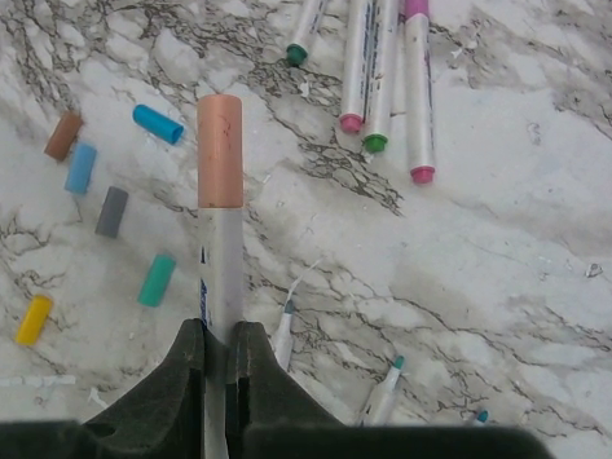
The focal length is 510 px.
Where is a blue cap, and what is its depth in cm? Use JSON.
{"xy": [149, 119], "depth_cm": 30.7}
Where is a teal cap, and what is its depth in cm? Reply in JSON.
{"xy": [158, 278], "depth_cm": 30.2}
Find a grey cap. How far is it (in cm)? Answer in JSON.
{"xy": [118, 197], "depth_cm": 31.2}
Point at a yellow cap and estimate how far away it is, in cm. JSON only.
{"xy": [34, 320], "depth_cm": 31.6}
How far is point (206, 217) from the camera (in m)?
0.139
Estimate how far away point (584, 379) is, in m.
0.261
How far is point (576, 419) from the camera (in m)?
0.261
